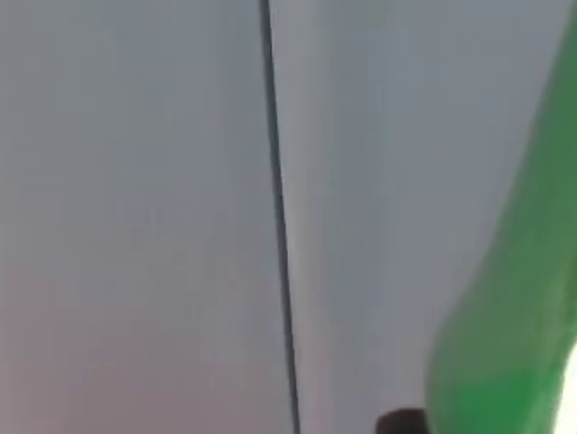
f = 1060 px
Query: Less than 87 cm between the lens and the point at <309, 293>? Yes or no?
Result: yes
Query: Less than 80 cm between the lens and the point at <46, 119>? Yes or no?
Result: yes
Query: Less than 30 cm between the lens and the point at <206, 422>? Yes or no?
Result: no
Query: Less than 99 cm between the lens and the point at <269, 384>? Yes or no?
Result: yes
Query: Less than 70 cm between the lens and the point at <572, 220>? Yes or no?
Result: yes
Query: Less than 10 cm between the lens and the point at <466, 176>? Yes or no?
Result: no
